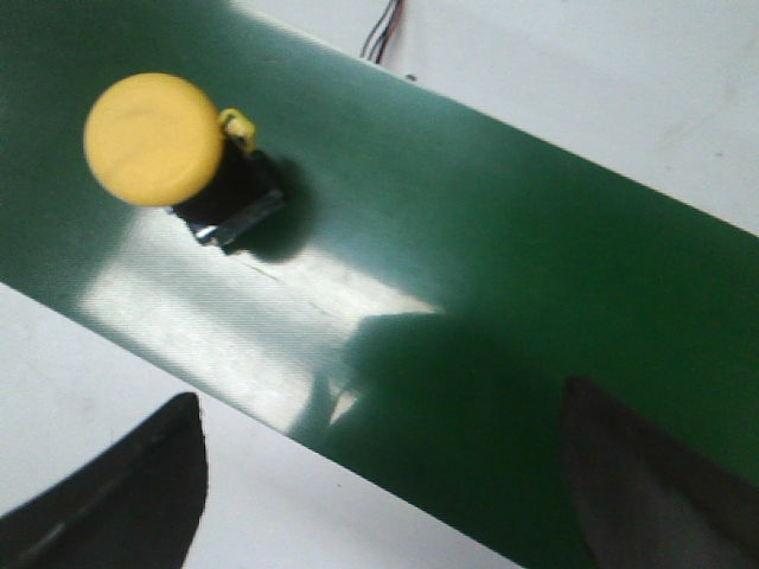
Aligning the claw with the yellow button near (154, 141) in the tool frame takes 61 millimeters left and 49 millimeters up.
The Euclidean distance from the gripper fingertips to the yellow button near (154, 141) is 99 millimeters.
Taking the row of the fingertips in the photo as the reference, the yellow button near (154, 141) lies above it.
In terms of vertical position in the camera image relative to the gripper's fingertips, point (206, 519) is further down.
